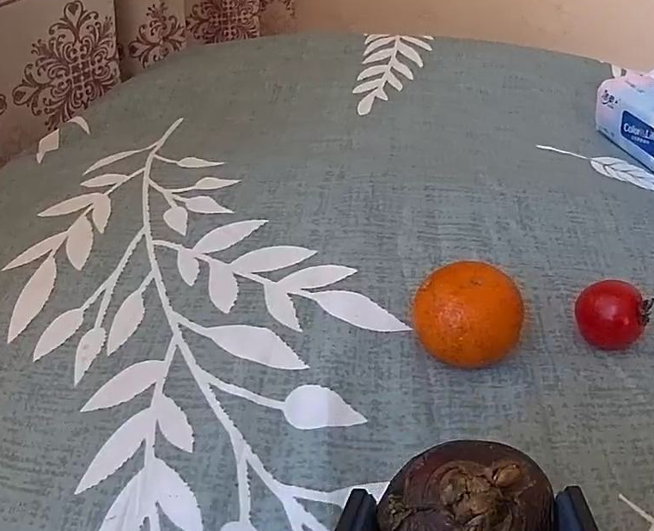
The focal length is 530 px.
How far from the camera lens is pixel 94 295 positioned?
0.229 meters

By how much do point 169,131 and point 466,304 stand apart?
28.7 centimetres

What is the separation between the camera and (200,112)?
0.404 metres

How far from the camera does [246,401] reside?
6.95 inches

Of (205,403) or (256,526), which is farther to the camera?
(205,403)

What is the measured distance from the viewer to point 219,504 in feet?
0.474

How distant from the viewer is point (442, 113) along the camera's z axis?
0.375 metres

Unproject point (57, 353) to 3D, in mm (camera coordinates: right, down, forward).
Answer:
(-115, 30, 200)

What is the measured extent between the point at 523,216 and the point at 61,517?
248 millimetres

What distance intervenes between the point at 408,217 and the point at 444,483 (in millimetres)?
176

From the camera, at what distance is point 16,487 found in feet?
0.494

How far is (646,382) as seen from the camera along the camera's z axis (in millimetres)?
169

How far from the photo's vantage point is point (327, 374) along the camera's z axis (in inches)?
7.20

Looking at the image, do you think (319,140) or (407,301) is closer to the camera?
(407,301)

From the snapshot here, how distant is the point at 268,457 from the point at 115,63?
502 mm

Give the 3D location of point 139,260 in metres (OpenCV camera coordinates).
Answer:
(-0.092, -0.005, 0.247)

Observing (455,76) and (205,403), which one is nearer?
(205,403)

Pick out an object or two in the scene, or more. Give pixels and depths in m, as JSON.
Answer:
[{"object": "dark fruit", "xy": [466, 527], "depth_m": 0.094}, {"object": "counter", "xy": [515, 143], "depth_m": 0.335}]
